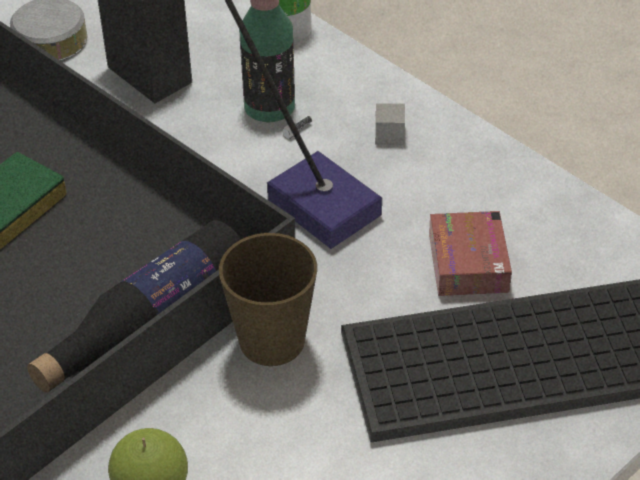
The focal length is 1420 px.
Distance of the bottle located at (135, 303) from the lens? I'd estimate 4.2 feet.
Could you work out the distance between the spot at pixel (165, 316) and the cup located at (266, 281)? approx 0.4 feet
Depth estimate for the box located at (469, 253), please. 4.5 feet or so.
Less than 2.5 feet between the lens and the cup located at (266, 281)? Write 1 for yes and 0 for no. 0
